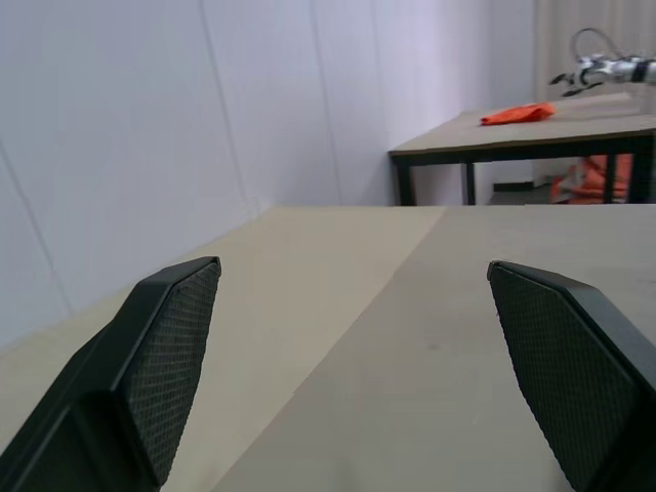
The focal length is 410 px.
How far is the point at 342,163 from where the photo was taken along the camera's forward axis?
1070mm

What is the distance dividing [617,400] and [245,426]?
0.26m

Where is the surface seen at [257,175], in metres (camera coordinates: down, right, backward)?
(-0.146, -0.138, -0.812)

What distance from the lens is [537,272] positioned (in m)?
0.09

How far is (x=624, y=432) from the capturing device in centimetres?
6.0

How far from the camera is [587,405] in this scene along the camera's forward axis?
6.7 centimetres

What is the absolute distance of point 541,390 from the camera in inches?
3.15

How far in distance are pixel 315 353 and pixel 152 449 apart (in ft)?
0.98

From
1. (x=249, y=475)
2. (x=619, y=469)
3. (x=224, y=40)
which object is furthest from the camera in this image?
(x=224, y=40)

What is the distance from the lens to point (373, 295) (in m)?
0.45

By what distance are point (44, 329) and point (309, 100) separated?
0.68 metres

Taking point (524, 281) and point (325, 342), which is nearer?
point (524, 281)

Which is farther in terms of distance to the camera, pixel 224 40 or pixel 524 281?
pixel 224 40

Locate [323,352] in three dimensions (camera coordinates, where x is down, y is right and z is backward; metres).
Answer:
(0.092, -0.003, -0.357)

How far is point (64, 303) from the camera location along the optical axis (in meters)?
0.50

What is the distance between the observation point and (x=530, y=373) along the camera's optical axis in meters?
0.09

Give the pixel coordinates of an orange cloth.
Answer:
(517, 114)
